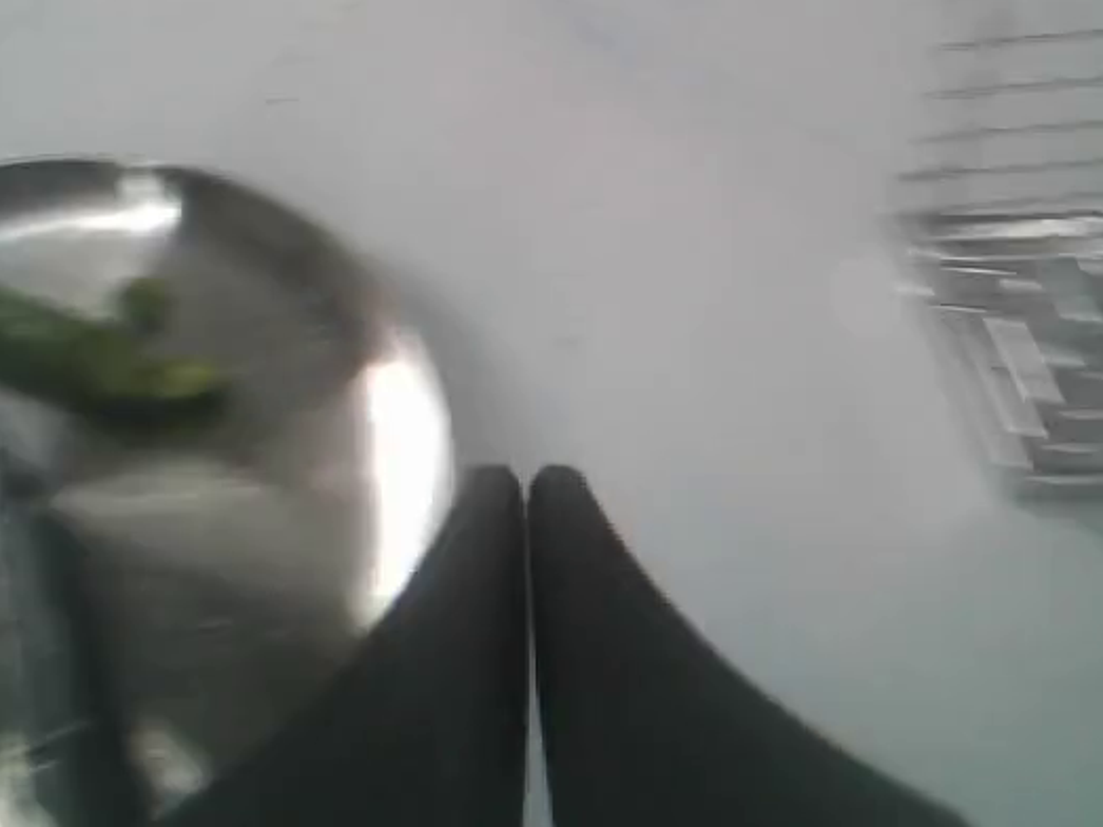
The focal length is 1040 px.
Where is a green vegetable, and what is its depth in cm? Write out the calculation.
Pixel: (3, 336)
Opposite edges: (3, 383), (32, 297)
Apparent size = √((32 - 3)² + (383 - 297)²) = 91 px
Physical size ≈ 3.1 cm
Depth = focal length × physical size / apparent size = 1040 × 3.1 / 91 = 35.4 cm
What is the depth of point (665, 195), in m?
0.402
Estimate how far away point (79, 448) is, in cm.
34.0
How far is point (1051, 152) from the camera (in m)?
0.406
